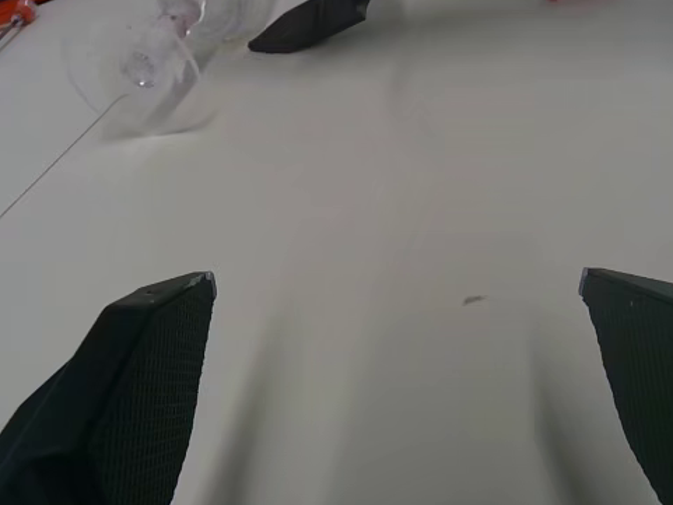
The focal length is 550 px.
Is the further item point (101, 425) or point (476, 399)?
point (476, 399)

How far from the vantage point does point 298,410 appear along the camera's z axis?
0.510 ft

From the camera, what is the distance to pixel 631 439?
0.282ft

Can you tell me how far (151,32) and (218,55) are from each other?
2.45 inches

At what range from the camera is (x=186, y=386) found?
88 millimetres

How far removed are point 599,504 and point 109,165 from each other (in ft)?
0.836

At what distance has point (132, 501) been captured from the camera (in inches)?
2.66

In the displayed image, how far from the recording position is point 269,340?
175mm

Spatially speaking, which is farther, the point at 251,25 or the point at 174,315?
the point at 251,25

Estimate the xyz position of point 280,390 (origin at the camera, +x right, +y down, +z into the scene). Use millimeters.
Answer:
(-16, 41, 161)

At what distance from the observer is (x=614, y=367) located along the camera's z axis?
0.092 meters

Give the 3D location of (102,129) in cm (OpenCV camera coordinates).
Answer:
(-13.1, -6.9, 31.1)

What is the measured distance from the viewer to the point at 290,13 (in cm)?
32.8

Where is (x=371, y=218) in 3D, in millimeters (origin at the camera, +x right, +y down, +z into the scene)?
(13, -12, 203)

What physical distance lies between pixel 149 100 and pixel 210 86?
38 mm

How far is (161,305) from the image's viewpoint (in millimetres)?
80

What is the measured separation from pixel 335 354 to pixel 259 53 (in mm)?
228

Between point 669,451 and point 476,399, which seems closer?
point 669,451

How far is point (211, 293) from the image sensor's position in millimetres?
106

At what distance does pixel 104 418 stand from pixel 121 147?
25.4 centimetres

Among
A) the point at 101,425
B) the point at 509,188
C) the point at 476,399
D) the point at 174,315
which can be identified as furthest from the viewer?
the point at 509,188

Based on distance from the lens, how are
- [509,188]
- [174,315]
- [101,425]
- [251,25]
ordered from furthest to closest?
[251,25] > [509,188] > [174,315] > [101,425]

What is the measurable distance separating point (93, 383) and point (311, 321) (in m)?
0.114
